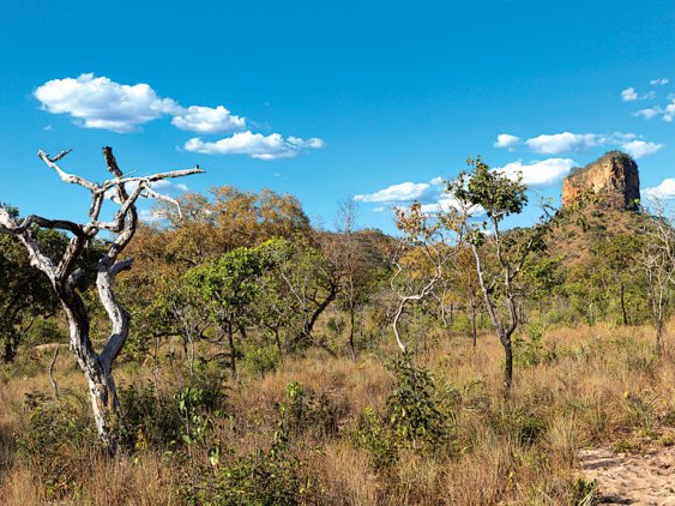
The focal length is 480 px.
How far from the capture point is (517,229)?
10.0 meters

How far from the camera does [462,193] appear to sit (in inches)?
386

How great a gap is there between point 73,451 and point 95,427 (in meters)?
0.62

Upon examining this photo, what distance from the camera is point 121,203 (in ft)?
23.2

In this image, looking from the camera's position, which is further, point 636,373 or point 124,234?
point 636,373

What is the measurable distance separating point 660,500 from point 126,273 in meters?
33.0

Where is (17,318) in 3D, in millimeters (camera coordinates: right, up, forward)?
(-14094, -2883, 21849)

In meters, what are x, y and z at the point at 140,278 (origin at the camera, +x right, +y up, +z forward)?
(-11.05, -1.45, 27.59)

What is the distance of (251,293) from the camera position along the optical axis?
13.8 metres

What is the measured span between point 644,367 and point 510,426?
5.14 meters

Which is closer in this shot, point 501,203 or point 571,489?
point 571,489

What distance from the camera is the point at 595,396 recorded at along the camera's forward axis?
808 cm

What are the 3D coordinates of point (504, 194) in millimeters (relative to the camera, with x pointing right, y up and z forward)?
(3292, 1147, 9348)

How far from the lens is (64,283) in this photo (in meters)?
6.49

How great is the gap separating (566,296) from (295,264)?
64.7ft

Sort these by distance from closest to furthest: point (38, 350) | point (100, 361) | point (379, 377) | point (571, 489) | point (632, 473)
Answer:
point (571, 489) → point (632, 473) → point (100, 361) → point (379, 377) → point (38, 350)

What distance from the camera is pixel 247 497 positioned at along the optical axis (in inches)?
167

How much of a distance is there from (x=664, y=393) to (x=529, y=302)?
2444 centimetres

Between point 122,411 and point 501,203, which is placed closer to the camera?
point 122,411

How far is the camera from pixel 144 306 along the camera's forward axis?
651 inches

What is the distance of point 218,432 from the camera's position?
6510 mm

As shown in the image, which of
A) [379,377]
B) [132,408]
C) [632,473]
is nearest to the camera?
[632,473]

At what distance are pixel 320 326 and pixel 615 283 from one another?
15960 millimetres
